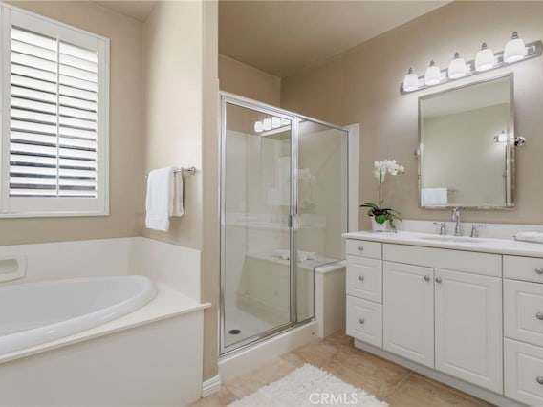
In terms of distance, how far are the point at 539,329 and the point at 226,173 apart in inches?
73.3

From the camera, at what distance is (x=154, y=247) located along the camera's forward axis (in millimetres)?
2202

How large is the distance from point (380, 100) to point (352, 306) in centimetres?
175

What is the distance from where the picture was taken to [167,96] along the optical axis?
206cm

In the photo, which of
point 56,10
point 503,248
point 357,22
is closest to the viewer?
point 503,248

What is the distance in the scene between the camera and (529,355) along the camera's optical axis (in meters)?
1.44

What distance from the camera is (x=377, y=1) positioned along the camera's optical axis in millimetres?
2209

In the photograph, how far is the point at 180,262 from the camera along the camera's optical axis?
1.89 meters

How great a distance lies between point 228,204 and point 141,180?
0.89 meters

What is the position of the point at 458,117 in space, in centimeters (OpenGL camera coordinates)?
(135, 62, -214)

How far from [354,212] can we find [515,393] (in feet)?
5.35

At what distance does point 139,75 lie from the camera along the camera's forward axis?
2.41 m

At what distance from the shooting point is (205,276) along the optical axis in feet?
5.64

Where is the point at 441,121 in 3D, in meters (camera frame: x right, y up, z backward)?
(1.28, 0.62, -2.23)

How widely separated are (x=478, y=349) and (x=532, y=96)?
5.15 feet

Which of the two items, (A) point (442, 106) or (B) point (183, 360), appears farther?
(A) point (442, 106)

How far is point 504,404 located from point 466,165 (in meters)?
1.45

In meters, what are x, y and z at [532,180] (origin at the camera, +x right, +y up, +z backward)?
(1.63, 0.15, -1.84)

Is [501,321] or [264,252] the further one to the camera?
[264,252]

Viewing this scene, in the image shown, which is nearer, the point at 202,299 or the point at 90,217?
the point at 202,299

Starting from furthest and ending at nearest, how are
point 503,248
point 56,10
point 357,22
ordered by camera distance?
1. point 357,22
2. point 56,10
3. point 503,248

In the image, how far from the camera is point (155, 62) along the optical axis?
2251mm

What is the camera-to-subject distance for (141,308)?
5.30 feet
